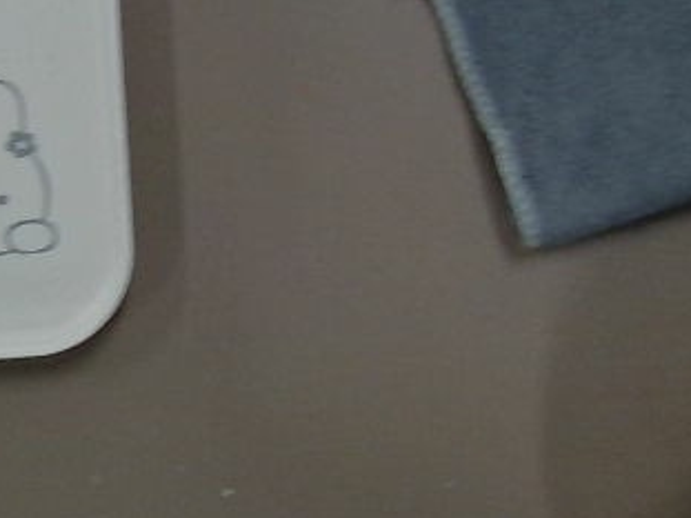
Prompt: What's the range from the camera to the point at <505, 236>?
Response: 13.9 inches

Prompt: How far off is the point at <458, 74> from whoever took this picture?
Response: 14.0 inches

Prompt: depth from camera for the point at <274, 183>
Response: 14.0 inches

Prompt: What depth does the camera see the point at <245, 479> at?
Response: 13.8 inches

